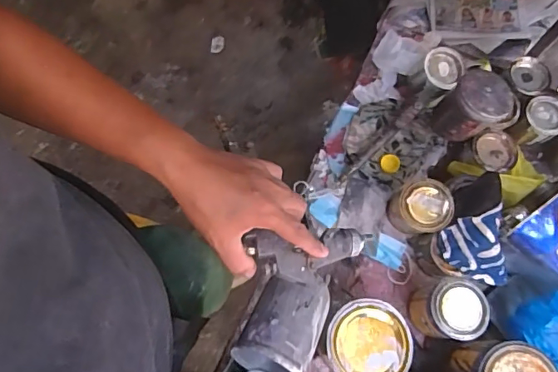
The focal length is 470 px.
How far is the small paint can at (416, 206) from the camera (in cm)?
69.9
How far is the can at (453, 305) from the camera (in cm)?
65.3
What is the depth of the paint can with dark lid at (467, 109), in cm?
71.2
